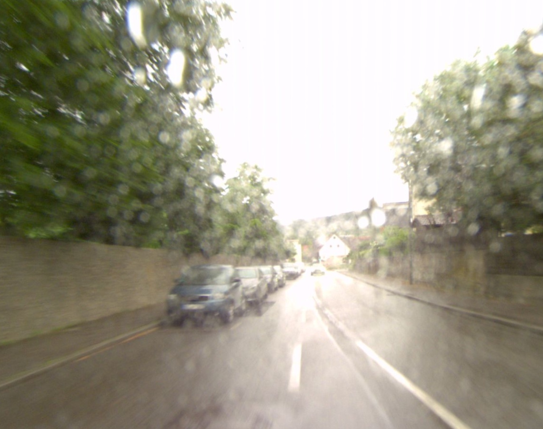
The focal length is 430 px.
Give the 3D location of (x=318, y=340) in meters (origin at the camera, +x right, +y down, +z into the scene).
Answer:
(1.05, 2.68, 8.94)

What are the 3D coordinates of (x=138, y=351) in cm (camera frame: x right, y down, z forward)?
(-257, 272, 858)

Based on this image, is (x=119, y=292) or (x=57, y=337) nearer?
(x=57, y=337)

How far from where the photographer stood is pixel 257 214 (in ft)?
143

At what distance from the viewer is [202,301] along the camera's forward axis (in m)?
10.8

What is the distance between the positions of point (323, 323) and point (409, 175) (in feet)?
30.7

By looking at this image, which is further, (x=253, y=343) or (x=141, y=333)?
(x=141, y=333)

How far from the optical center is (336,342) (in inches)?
338

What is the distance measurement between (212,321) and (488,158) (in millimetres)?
9155

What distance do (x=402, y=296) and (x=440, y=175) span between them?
5.55 meters

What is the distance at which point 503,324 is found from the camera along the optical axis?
9526 millimetres

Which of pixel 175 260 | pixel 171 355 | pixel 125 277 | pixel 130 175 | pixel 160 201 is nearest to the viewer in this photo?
pixel 171 355

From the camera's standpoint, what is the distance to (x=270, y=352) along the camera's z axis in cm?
784

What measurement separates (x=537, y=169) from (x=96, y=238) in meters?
13.6

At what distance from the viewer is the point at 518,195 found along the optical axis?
441 inches

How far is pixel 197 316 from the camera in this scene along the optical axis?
1064cm

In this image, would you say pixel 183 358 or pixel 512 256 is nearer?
pixel 183 358

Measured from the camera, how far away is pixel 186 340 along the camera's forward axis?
9739 mm

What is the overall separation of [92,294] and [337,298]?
10.8 metres

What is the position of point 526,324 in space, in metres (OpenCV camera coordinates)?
(5.88, 2.52, 9.23)

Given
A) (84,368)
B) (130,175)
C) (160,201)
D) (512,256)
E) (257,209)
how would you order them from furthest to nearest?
(257,209) > (160,201) > (512,256) > (130,175) > (84,368)

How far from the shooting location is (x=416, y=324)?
35.2 feet

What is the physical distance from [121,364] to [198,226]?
14290 millimetres
